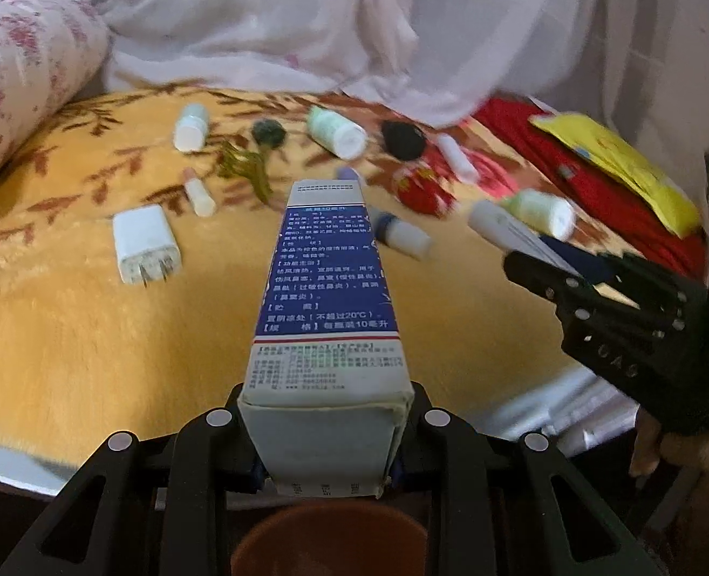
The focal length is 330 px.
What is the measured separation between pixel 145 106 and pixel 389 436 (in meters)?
0.594

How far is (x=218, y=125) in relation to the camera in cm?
38.6

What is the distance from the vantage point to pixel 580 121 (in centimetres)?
53.3

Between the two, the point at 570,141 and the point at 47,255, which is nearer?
the point at 47,255

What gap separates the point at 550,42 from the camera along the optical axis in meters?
0.557

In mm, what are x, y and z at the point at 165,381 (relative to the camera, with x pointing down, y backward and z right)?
(45, -133, -87)

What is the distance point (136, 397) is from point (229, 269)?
93 millimetres

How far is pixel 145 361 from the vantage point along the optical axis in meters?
0.133

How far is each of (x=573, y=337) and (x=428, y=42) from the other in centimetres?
71.7

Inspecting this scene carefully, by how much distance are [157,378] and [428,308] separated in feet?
0.499

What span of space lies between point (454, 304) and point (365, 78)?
59.0cm

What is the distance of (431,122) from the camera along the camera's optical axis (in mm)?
590

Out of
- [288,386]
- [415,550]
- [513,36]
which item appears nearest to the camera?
[288,386]

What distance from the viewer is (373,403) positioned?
0.055 m

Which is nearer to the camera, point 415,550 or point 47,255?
point 47,255

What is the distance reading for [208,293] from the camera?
169 mm

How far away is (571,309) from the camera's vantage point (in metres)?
0.127

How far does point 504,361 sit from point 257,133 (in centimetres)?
34.7

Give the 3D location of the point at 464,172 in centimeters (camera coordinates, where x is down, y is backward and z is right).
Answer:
(-15.3, -41.2, 15.1)

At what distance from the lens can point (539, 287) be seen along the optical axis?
0.153 m

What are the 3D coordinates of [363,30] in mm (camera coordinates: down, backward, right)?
(-500, -505, 29)

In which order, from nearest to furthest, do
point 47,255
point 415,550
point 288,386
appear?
1. point 288,386
2. point 47,255
3. point 415,550

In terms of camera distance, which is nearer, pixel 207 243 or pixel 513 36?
pixel 207 243
